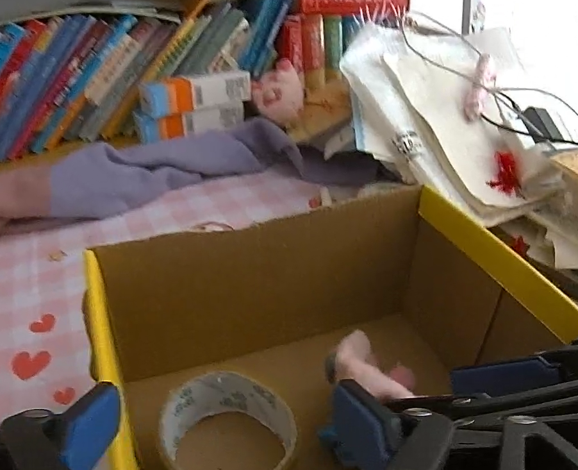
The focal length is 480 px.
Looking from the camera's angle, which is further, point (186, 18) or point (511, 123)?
point (186, 18)

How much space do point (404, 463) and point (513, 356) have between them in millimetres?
229

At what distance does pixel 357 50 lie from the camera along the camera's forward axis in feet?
1.756

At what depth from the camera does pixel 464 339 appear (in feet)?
1.035

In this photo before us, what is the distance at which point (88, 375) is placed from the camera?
0.321 m

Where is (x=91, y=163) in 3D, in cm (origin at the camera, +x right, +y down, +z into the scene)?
(-22.3, -8.5, 51.0)

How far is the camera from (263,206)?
0.550 metres

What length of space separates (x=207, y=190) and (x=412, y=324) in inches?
12.33

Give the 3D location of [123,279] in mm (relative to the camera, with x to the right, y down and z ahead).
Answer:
(-99, 26, 274)

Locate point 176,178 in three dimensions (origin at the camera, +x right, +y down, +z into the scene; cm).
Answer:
(-13.7, -7.1, 57.7)

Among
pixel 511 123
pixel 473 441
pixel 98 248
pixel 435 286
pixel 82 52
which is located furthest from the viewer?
pixel 82 52

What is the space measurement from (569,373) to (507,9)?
1.190 metres

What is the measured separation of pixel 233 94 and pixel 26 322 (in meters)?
0.405

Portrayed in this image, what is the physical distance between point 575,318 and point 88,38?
2.014ft

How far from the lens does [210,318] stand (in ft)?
1.030

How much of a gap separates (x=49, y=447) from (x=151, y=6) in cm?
64.8

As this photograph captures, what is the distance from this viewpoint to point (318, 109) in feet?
2.185

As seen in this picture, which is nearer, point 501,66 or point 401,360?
point 401,360

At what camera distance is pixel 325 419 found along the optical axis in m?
0.300

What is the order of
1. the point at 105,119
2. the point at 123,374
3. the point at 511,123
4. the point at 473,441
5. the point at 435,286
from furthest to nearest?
the point at 105,119, the point at 511,123, the point at 435,286, the point at 123,374, the point at 473,441

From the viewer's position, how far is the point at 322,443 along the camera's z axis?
0.928 feet

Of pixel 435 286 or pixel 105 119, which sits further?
pixel 105 119

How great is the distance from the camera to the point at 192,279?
29.3cm
